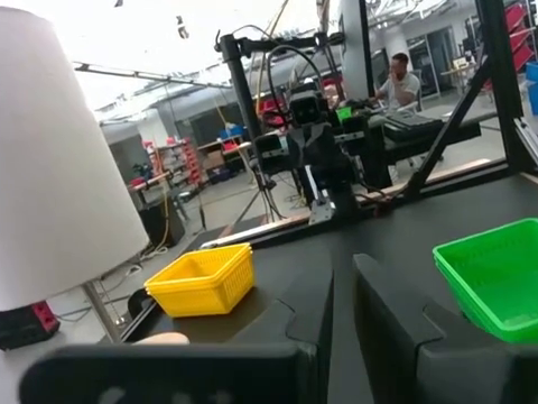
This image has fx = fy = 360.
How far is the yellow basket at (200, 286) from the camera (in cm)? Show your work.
Real span ≈ 17.1 cm
Edges: (148, 292), (252, 275)
Apparent span = √((252 − 148)² + (292 − 275)²) = 105 px
Distance = focal length × real span / apparent span = 360 × 17.1 / 105 = 58.6 cm
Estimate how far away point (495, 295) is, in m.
0.376
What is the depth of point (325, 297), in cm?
7.5
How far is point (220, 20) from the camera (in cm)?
408.6
